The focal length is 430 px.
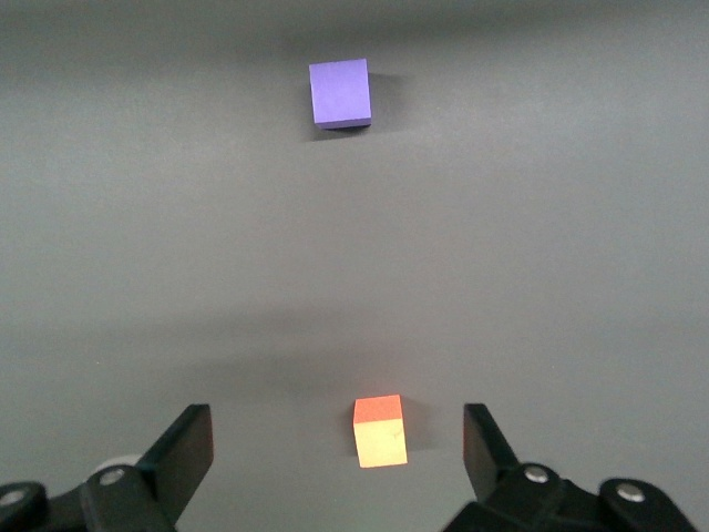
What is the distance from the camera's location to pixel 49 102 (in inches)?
20.37

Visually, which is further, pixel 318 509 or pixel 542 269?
pixel 318 509

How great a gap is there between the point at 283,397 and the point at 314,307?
13.6 cm

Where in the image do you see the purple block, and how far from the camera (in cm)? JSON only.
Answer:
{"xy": [340, 91], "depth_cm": 44.7}

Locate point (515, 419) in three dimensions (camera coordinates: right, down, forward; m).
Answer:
(0.214, 0.205, 0.577)

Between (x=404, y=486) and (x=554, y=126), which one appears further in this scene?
(x=404, y=486)

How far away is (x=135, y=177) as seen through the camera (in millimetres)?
532

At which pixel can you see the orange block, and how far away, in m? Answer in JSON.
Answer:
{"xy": [380, 430], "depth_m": 0.532}

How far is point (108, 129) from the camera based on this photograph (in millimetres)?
521

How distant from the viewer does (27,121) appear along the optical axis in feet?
1.716

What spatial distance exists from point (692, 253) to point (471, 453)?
1.784 feet

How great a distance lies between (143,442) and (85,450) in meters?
0.088

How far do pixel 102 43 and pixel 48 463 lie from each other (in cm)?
58.3

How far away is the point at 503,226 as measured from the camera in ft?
1.726

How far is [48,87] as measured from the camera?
20.23 inches

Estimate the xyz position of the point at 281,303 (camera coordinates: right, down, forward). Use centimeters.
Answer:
(-9.8, 4.6, 55.7)

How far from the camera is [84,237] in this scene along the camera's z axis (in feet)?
1.803

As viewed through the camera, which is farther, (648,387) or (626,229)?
(648,387)

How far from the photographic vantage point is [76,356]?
58.4 cm
